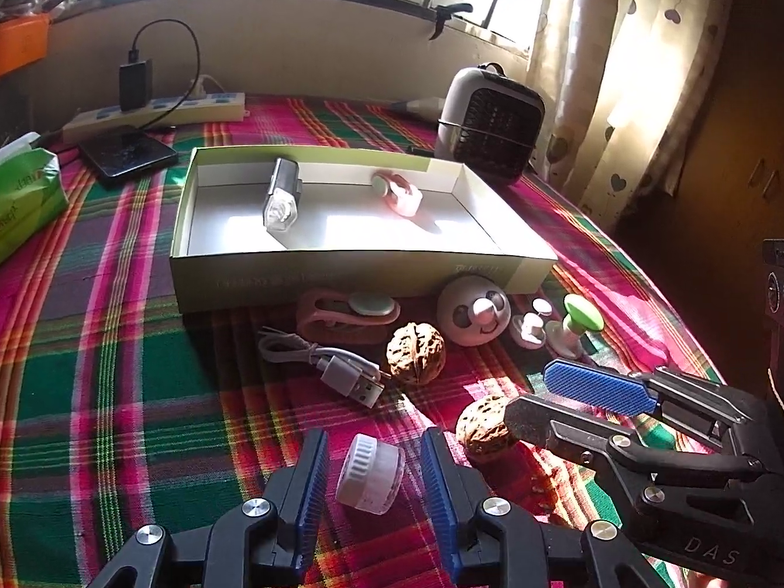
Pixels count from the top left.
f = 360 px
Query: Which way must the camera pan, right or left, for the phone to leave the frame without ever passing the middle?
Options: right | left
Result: right
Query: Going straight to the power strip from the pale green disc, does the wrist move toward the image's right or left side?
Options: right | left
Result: left
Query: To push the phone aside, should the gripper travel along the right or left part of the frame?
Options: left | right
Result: left
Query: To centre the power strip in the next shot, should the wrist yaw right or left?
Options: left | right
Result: left
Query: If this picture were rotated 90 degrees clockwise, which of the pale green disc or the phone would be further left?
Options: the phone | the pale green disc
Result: the pale green disc
